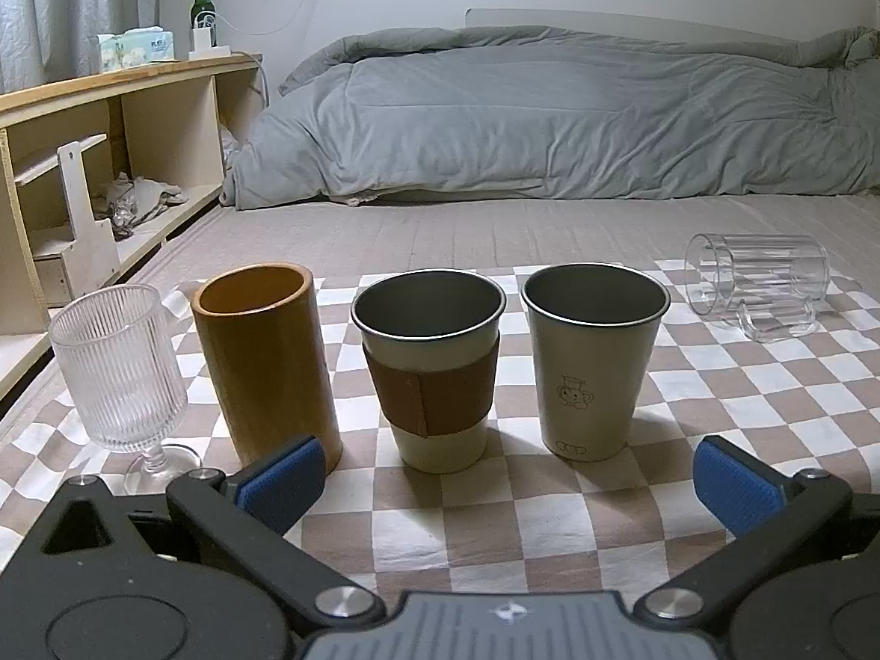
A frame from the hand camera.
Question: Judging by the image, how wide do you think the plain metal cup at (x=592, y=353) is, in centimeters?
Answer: About 6.8 cm.

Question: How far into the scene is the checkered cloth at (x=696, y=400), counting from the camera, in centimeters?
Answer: About 38.8 cm.

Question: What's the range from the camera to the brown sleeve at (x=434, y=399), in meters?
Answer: About 0.292 m.

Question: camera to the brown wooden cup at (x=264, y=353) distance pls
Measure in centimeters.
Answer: About 27.0 cm.

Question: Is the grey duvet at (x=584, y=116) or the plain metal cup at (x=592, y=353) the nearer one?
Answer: The plain metal cup.

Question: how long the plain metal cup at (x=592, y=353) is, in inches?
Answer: About 4.7 in.

